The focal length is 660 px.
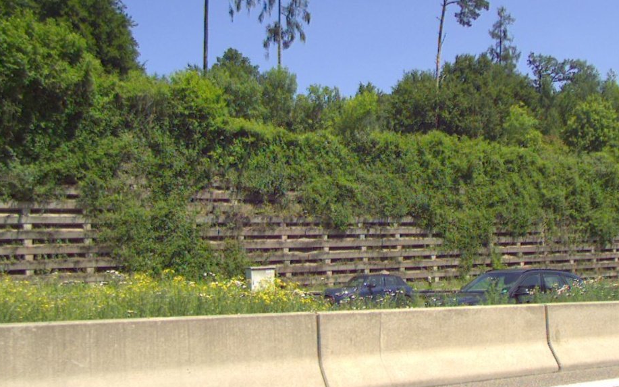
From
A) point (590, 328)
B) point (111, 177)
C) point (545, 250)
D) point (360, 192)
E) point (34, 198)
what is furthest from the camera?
point (545, 250)

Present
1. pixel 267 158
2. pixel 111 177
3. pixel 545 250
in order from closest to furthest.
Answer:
pixel 111 177 < pixel 267 158 < pixel 545 250

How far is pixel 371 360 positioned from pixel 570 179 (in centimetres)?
4203

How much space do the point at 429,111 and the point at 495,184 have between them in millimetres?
29216

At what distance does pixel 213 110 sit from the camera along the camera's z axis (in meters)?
32.4

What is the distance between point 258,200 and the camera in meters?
33.0

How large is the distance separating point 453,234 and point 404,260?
13.4ft

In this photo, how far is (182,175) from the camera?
102 feet

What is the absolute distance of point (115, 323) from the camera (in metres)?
5.69

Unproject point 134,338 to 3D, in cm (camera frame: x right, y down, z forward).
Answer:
(-155, 123, 578)

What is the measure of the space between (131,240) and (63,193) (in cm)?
337

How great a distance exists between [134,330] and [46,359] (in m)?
0.77

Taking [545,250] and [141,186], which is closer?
[141,186]

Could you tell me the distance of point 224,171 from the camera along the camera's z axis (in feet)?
106

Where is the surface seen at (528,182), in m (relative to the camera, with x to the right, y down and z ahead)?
(14.15, -0.66, 43.55)

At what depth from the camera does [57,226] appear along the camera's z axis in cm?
2737

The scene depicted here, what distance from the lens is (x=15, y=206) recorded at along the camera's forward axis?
88.8 ft

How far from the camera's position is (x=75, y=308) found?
639 cm

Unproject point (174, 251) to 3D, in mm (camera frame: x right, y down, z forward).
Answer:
(-6062, 2503, 29614)

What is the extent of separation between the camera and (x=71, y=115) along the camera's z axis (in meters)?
29.1

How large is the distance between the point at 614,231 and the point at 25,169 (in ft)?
128

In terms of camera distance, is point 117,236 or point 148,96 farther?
point 148,96
